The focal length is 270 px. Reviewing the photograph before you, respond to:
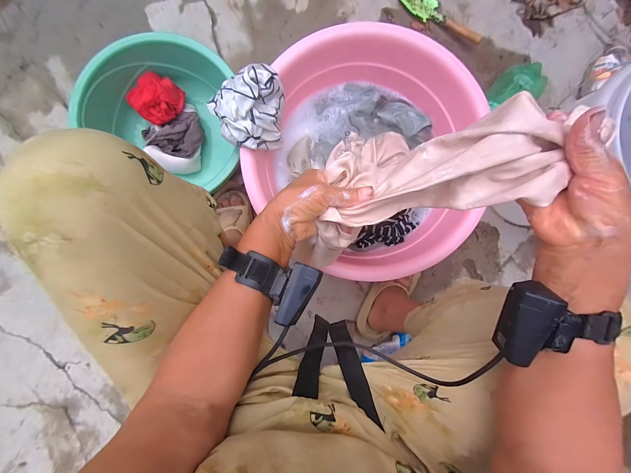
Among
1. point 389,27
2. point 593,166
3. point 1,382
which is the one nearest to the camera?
point 593,166

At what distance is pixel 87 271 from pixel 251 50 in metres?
0.69

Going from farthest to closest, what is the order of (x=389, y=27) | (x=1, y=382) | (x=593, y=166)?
(x=1, y=382) > (x=389, y=27) > (x=593, y=166)

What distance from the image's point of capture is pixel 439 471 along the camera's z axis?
306 millimetres

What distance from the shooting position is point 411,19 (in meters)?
0.69

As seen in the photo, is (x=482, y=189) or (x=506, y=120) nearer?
(x=506, y=120)

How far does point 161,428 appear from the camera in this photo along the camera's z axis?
205 mm

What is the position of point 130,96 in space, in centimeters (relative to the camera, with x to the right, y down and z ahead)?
(-41.9, -31.7, 60.7)

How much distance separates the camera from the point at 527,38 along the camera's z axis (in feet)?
2.31

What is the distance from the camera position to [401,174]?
0.30m

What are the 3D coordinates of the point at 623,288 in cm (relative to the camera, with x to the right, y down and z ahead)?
(25.1, 4.2, 21.7)

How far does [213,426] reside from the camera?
0.23m

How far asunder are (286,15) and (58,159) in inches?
28.62

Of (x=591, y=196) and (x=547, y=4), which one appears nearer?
(x=591, y=196)

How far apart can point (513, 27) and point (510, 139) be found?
754mm

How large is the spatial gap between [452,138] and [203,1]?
0.77 meters

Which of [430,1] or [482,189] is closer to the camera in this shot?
[482,189]

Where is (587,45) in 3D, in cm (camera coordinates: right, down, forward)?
(72.0, -50.8, 70.8)

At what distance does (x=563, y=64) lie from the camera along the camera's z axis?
706mm

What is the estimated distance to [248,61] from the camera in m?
0.68

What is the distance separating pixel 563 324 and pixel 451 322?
0.17m

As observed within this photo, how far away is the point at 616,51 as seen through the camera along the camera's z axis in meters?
0.66

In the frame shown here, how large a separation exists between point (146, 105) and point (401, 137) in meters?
0.58
